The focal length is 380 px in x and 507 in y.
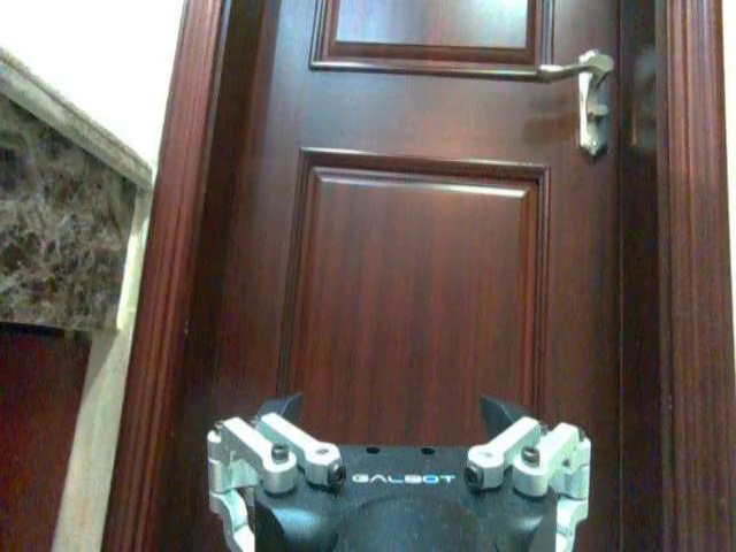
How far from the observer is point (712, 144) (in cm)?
51.4

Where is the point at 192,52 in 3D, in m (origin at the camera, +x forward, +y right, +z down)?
(0.615, -0.300, -0.281)

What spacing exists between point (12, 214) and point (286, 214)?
363mm

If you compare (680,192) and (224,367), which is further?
(224,367)

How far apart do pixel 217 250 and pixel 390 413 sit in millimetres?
358

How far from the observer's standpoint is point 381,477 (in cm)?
13.8

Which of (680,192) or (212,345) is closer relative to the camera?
(680,192)

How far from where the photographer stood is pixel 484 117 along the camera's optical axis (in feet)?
2.197

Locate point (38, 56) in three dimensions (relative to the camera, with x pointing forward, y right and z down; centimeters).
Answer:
(44.6, -40.0, -19.9)

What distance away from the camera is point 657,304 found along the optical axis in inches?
20.36

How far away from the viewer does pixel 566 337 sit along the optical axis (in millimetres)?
609

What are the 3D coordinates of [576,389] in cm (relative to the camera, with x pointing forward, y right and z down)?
(59.8, 32.2, 13.1)

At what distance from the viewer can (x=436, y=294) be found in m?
0.639

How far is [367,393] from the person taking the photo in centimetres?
63.1

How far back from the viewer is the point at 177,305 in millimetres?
557

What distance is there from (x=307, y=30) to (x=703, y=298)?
71.7 centimetres

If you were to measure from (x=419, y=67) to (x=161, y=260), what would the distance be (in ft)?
1.657

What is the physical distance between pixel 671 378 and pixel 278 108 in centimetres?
69.8

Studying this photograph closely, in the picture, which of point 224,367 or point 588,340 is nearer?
point 588,340

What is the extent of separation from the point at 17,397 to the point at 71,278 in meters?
0.122

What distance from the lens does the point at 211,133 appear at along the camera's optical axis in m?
0.606
